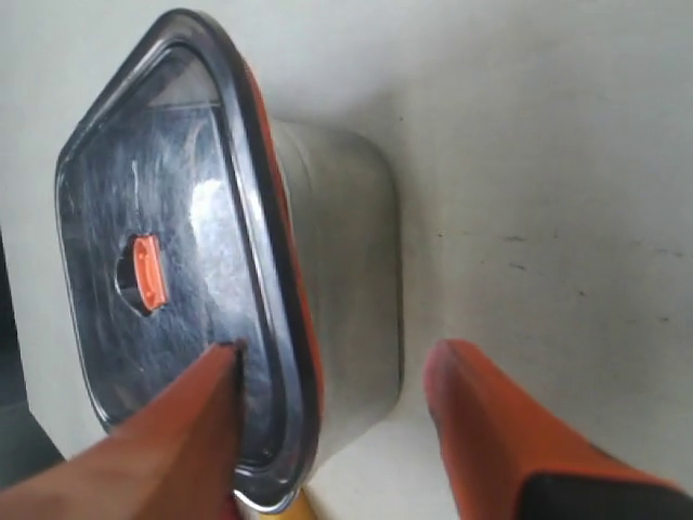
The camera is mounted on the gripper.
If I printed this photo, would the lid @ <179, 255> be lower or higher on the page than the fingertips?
higher
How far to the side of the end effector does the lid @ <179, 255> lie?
left 5.6 cm
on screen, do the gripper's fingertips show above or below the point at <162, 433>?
above
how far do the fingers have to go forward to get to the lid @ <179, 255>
~7.1 cm
